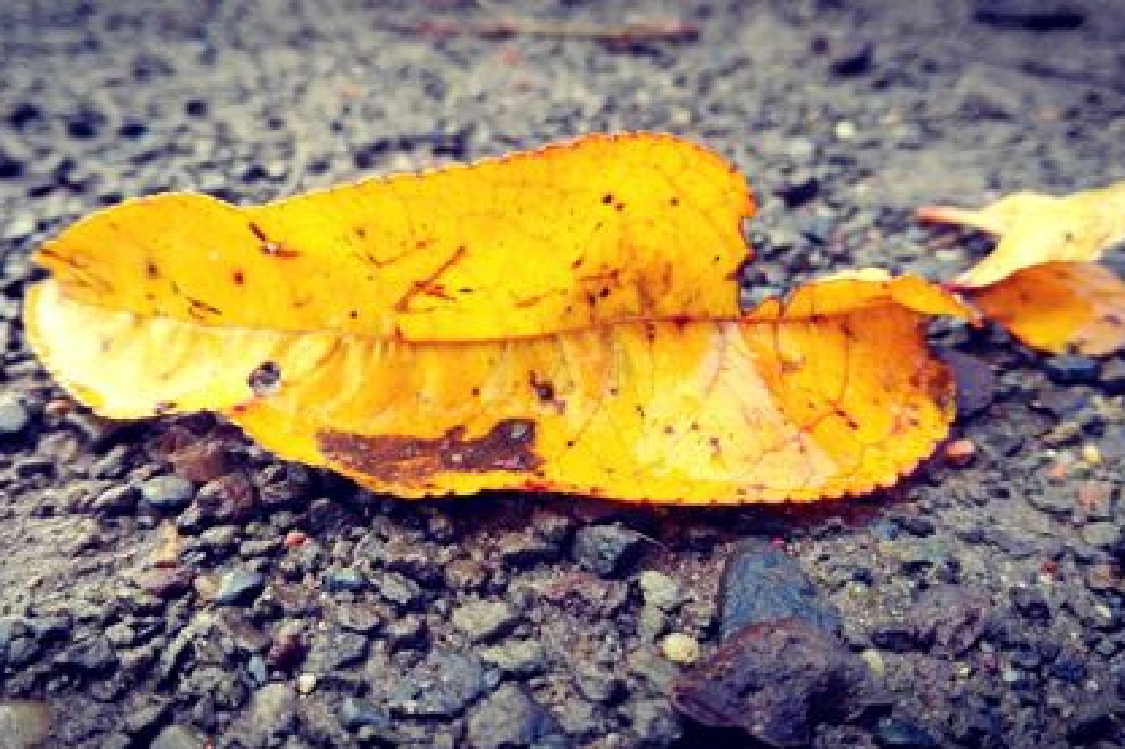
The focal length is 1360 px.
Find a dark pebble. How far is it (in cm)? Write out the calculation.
Location: (774, 682)
Edge pixels: (672, 690), (866, 677)
Size in the image = √((866 - 672)² + (690 - 677)²) = 194 px
Real size ≈ 1.3 cm
Distance = focal length × real size / size in the image = 1360 × 1.3 / 194 = 9.1 cm
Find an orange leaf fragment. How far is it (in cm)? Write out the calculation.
Location: (504, 331)
Edge pixels: (33, 290), (950, 379)
Size in the image = √((950 - 33)² + (379 - 290)²) = 921 px
Real size ≈ 6.7 cm
Distance = focal length × real size / size in the image = 1360 × 6.7 / 921 = 9.9 cm
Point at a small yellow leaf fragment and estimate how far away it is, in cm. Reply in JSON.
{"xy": [1056, 266], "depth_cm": 12.2}
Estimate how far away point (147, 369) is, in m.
0.100
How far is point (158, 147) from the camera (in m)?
0.151
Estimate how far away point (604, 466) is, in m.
0.096
